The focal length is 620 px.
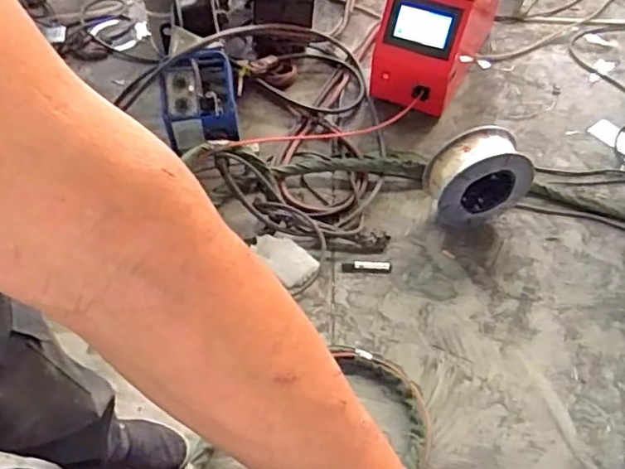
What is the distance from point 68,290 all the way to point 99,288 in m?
0.015

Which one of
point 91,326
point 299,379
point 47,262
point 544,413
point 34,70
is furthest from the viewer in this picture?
point 544,413

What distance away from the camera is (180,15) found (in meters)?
1.765

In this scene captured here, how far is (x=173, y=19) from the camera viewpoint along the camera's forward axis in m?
1.763

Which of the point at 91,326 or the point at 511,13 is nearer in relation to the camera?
the point at 91,326

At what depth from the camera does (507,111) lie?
199.1 cm

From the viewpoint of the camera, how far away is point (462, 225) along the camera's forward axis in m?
1.677

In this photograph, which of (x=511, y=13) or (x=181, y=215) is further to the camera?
(x=511, y=13)

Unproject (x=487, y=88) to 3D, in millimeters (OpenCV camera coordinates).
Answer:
(583, -487, 2056)

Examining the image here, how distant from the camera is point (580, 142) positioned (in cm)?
187.5

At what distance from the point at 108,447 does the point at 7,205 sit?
3.180 ft

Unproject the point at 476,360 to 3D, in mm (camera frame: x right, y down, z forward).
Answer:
(379, 291, 1431)

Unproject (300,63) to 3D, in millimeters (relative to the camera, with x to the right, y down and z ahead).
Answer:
(-41, -577, 2083)

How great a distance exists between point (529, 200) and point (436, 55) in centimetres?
50.7

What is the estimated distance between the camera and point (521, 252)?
63.54 inches

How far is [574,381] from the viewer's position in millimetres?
1381

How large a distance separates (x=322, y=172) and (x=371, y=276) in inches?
14.44

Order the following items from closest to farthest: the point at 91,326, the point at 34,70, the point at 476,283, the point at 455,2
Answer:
the point at 34,70, the point at 91,326, the point at 476,283, the point at 455,2

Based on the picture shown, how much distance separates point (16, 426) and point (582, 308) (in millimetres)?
1272

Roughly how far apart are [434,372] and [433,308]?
0.566ft

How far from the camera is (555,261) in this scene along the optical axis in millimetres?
1600

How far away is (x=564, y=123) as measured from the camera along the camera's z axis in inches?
75.86

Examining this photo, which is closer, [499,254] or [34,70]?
[34,70]
